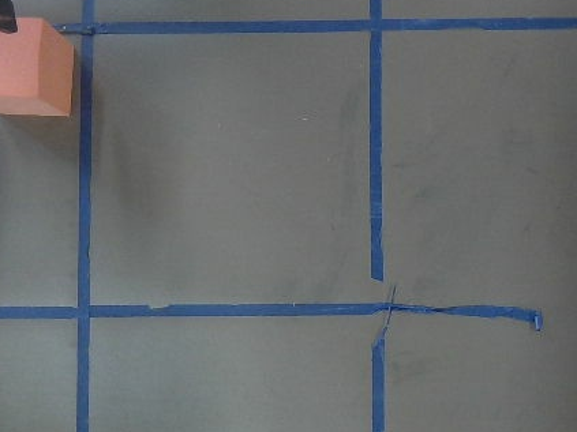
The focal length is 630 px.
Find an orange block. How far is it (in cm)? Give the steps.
Pixel: (18, 72)
Opposite edges: (14, 114), (18, 17)
Span in the image = √((18 − 14)² + (114 − 17)²) = 97 px
True span ≈ 7.8 cm
Depth = focal length × true span / span in the image = 630 × 7.8 / 97 = 50.7 cm
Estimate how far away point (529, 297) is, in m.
0.525
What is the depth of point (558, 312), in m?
0.524
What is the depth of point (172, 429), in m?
0.524
